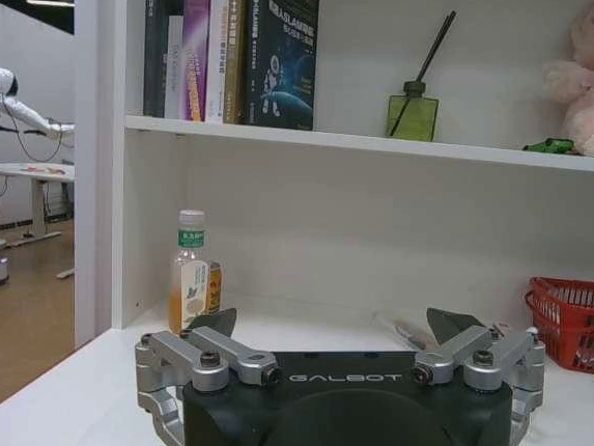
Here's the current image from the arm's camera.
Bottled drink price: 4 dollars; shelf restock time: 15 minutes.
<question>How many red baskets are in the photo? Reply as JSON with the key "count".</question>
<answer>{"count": 1}</answer>
<question>In three-dimensional space, how far apart are the point at (194, 37) and the point at (33, 16)? Answer in a sentence.</question>
<answer>As the crow flies, the point at (194, 37) to the point at (33, 16) is 480.3 centimeters.</answer>
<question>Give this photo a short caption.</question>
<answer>Robot gripper facing white shelves</answer>
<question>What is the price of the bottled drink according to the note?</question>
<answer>The bottled drink costs 4 dollars.</answer>
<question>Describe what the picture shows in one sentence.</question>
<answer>A black and silver robot gripper is in front of a white shelving unit holding books, a green glass container, a drink bottle, a red basket and part of a pink fluffy toy.</answer>
<question>Given 200 centimeters, is the point at (499, 44) nearer the camera than that? Write 1 for yes and 0 for no.</question>
<answer>1</answer>
<question>What distance is there between the point at (191, 280) and the point at (50, 59)? Answer in a sentence.</question>
<answer>In the real scene, the point at (191, 280) and the point at (50, 59) are separated by 486.0 centimeters, point to point.</answer>
